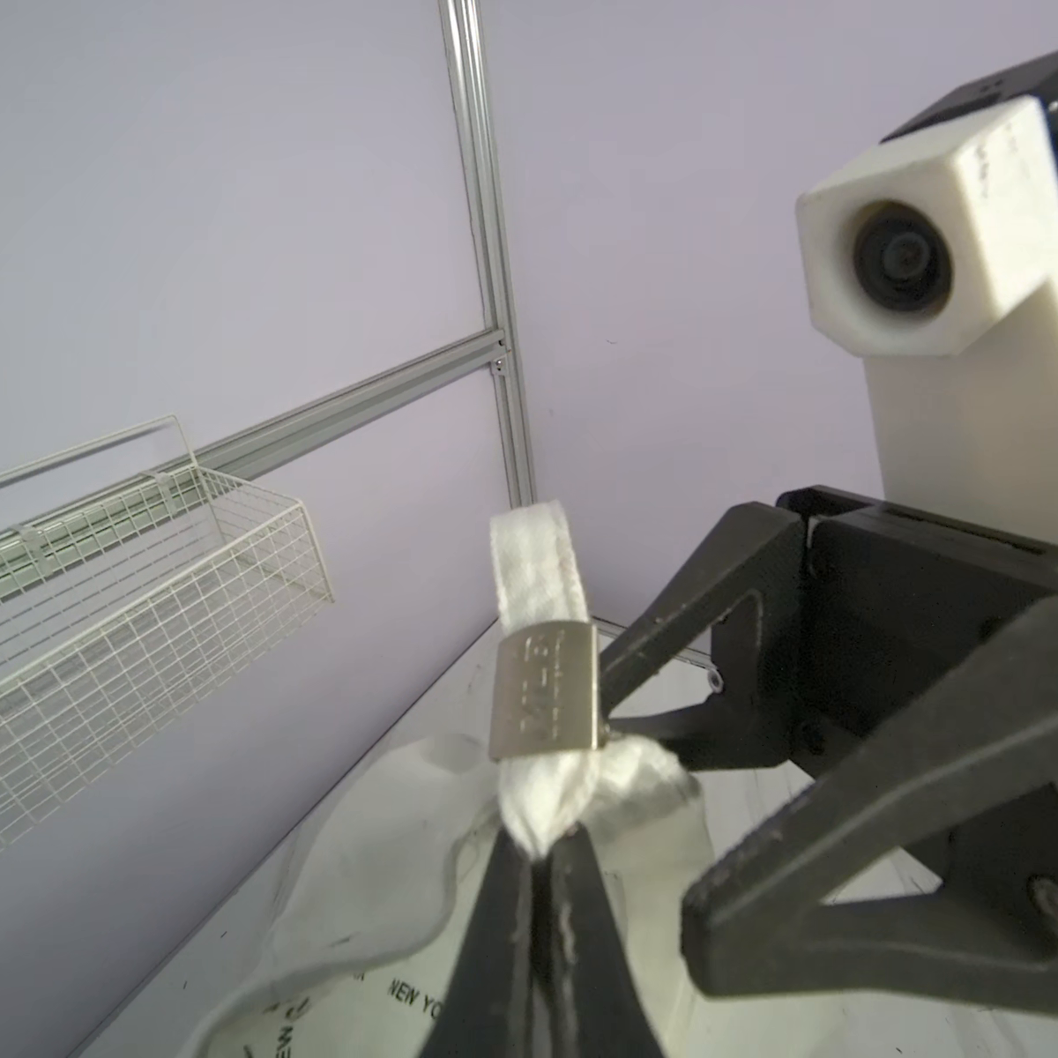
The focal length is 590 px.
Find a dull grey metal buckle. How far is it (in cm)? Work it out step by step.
Location: (546, 714)
Edge pixels: (537, 624), (546, 752)
Span in the image = √((546 − 537)² + (752 − 624)²) = 128 px
Physical span ≈ 2.0 cm
Depth = focal length × physical span / span in the image = 590 × 2.0 / 128 = 9.2 cm
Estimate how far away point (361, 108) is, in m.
0.579
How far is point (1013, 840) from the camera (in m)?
0.101
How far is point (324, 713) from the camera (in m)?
0.682
